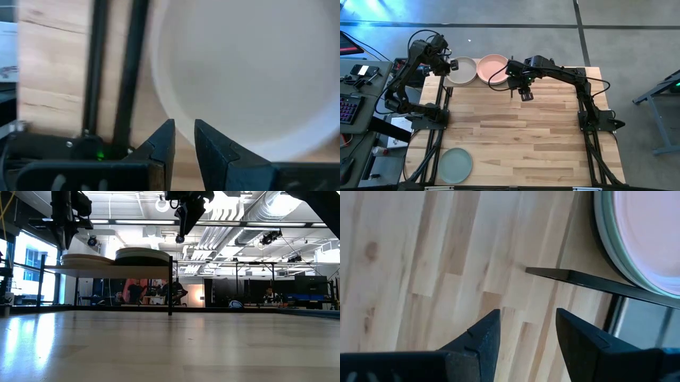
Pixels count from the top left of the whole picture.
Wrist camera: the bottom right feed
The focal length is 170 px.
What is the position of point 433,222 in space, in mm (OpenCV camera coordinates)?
(-140, -112, 299)

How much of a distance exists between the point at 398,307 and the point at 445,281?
0.09m

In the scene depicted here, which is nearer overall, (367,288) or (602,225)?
(602,225)

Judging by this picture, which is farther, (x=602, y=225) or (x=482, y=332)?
(x=602, y=225)

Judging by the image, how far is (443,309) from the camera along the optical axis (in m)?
0.32

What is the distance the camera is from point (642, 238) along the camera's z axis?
0.16 metres

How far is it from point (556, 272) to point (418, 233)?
0.817ft

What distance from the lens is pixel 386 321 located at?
0.31 metres

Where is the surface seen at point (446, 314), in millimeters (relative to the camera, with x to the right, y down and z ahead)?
(-125, 52, 323)

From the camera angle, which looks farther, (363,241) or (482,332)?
(363,241)

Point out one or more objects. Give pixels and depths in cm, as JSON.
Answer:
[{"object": "pink plate", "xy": [653, 227], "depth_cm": 16.5}]

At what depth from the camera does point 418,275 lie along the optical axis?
30.5 centimetres

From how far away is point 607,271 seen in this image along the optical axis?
0.619ft

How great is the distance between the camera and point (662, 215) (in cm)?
16.6

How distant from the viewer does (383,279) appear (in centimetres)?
29.6

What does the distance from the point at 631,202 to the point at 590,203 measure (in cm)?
4.2

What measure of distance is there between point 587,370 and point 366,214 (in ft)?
1.23

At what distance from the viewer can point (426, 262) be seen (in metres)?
0.30
